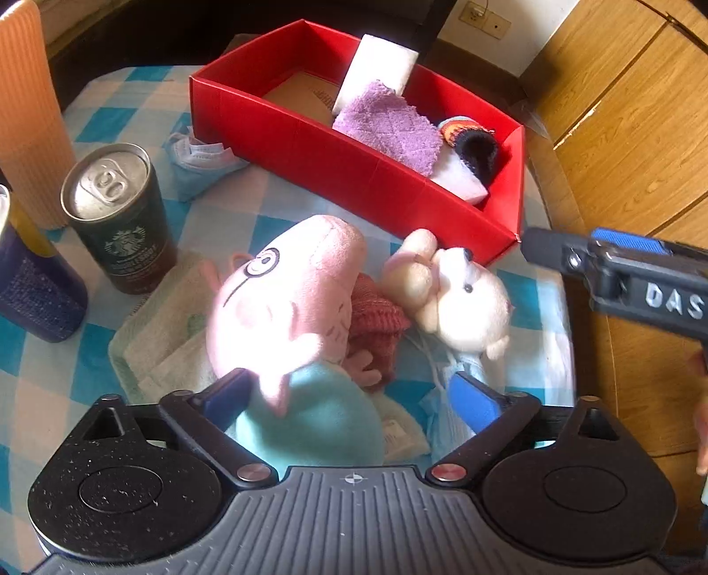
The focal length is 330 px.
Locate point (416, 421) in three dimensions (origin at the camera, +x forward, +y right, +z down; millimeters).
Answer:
(216, 43, 85)

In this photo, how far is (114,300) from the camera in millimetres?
187

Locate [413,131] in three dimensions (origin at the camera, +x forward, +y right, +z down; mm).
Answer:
(288, 57, -162)

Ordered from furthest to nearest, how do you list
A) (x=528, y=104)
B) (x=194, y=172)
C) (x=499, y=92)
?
(x=499, y=92) > (x=528, y=104) > (x=194, y=172)

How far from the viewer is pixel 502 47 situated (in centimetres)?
83.2

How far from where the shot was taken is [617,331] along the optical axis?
517 millimetres

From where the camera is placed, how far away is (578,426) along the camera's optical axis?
0.07 m

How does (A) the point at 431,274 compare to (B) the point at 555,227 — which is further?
(B) the point at 555,227

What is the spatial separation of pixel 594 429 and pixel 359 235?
144 mm

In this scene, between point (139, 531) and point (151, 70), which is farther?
point (151, 70)

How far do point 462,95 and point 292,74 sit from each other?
0.646 feet

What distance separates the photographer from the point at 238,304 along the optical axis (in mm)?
142

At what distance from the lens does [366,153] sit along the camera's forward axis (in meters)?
0.21

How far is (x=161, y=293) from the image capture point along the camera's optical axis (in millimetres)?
190

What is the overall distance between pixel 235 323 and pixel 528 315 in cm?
26.7

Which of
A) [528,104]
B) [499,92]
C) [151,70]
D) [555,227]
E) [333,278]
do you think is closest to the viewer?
[333,278]

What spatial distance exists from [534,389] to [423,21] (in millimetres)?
748

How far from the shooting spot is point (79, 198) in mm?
118

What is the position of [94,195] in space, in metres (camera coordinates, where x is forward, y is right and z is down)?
(0.120, -0.129, -0.051)

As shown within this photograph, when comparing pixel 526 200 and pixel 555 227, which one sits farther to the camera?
pixel 555 227

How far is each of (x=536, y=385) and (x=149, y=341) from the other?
312 millimetres

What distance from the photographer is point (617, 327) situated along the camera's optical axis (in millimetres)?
520

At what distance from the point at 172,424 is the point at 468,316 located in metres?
0.18
